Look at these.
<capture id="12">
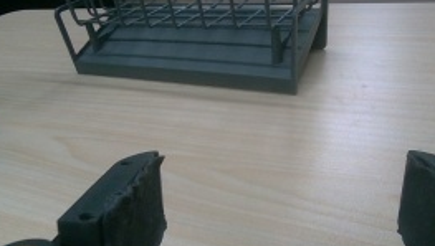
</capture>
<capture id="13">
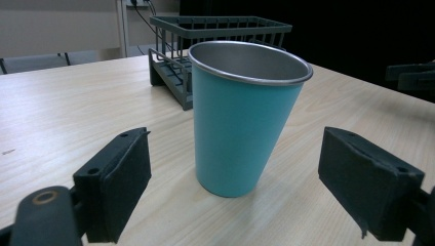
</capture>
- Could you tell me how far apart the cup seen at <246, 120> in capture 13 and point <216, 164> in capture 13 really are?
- 0.049 m.
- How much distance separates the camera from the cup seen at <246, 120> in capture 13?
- 0.139 m.
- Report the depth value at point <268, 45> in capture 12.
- 0.298 m.
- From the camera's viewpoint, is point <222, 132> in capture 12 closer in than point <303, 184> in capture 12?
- No.
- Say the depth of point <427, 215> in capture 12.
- 0.079 m.
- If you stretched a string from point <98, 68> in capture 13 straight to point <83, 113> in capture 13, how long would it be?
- 0.163 m.
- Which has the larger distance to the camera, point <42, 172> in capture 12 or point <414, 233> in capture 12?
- Point <42, 172> in capture 12.
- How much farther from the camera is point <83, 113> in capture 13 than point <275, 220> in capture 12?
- 0.101 m.
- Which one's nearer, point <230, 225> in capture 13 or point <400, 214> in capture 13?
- Point <400, 214> in capture 13.
